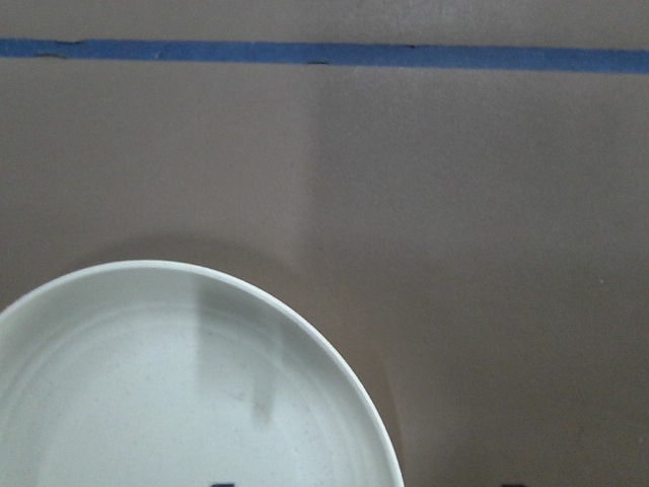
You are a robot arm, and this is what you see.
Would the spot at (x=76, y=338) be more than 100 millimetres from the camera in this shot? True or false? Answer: True.
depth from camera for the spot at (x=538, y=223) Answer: Roughly 194 millimetres from the viewpoint.
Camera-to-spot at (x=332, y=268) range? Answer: Around 205 millimetres.
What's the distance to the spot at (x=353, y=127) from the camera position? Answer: Depth: 207 millimetres.
